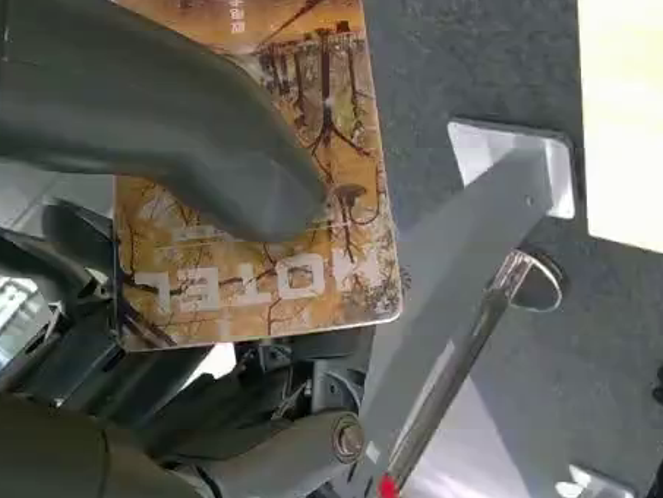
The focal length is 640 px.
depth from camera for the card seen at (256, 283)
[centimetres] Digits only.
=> 11.8
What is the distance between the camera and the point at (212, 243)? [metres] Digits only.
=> 0.119
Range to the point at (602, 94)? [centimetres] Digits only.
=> 41.6
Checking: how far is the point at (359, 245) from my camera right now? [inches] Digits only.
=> 4.7
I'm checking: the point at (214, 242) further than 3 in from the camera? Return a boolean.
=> True
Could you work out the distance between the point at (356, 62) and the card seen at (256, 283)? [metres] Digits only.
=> 0.045
